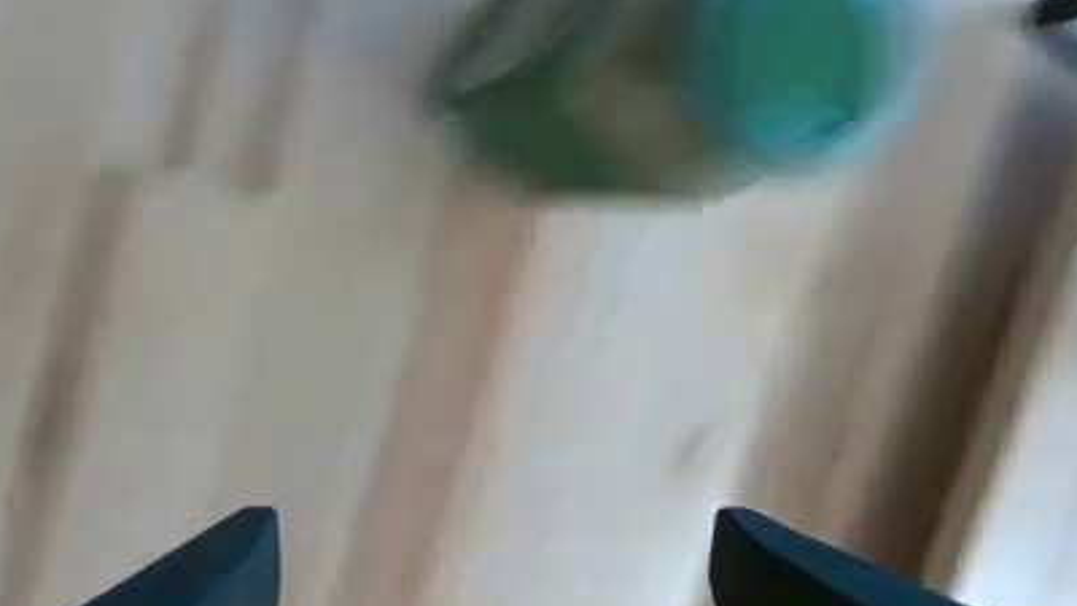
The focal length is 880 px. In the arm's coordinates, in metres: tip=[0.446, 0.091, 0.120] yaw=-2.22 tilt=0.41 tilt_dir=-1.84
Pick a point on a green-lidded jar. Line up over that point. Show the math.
Green-lidded jar: pixel (685, 65)
Where the gripper would land: (272, 374)
Offset right in the image ≈ 0.050 m
Offset up in the image ≈ 0.065 m
Image right, in the arm's axes = (cos(yaw), sin(yaw)) = (cos(-2.22), sin(-2.22)) = (-0.605, -0.797)
Image up, in the arm's axes = (-sin(yaw), cos(yaw)) = (0.797, -0.605)
Move = offset right × image right + offset up × image up = 0.050 × (-0.605, -0.797) + 0.065 × (0.797, -0.605) = (0.022, -0.079) m
Goal = tip + move = (0.446, 0.091) + (0.022, -0.079) = (0.468, 0.012) m
Length of the move = √(0.022² + (-0.079)²) = 0.082 m
Lined up before the move (within 0.02 m)? 0.082 ≥ 0.02, so no
